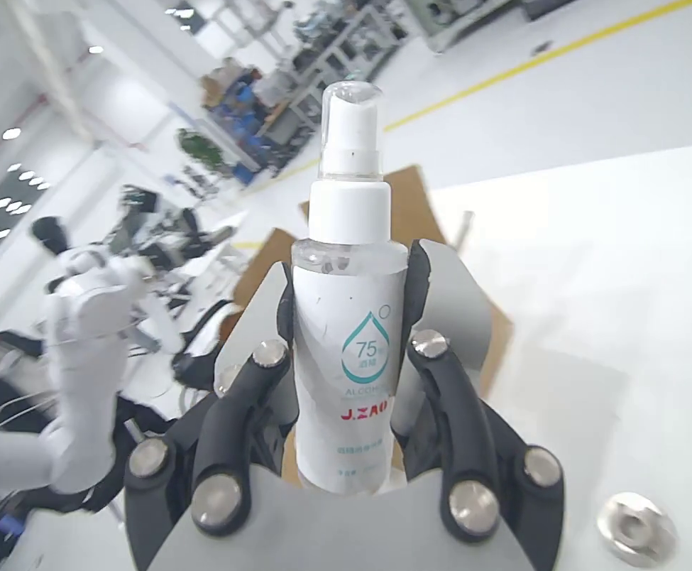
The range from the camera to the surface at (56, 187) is 6.01m.
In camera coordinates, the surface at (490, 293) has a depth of 0.54m.
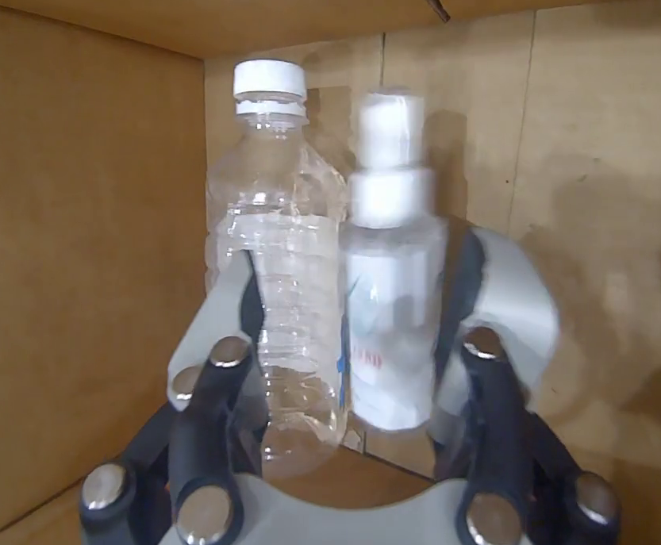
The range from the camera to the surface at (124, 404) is 0.22m.
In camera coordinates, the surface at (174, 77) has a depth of 0.21m.
